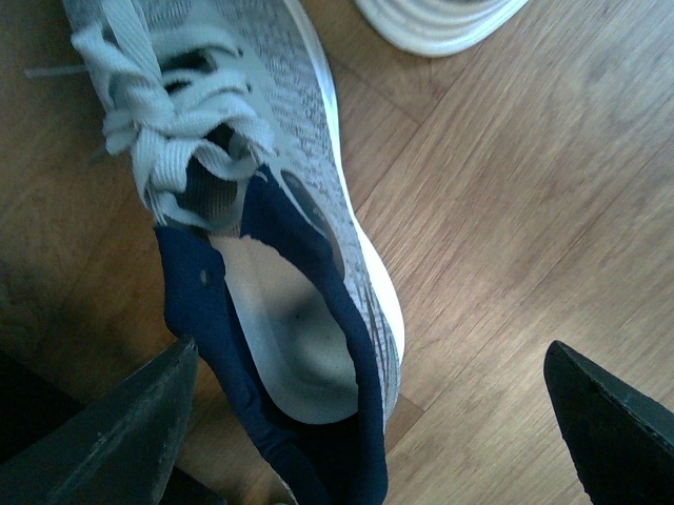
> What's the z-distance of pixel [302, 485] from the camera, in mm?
Looks like 140mm.
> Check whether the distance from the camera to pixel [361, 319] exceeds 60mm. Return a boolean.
true
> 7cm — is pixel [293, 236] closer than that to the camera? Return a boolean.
false
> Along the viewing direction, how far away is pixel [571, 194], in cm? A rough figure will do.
That's 20cm.
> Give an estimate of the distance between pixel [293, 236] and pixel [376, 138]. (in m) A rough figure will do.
My estimate is 0.10m.
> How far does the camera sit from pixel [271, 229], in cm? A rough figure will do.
11cm or so.
